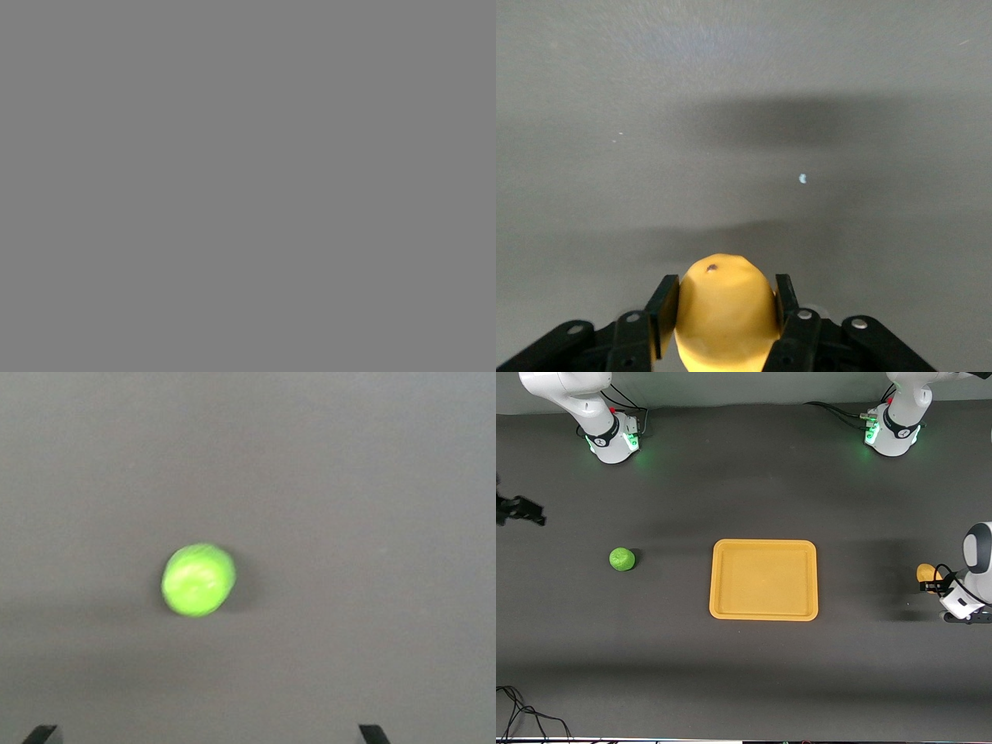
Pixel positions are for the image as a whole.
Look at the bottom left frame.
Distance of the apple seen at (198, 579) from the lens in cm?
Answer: 50 cm.
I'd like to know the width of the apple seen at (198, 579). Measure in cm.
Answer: 7 cm.
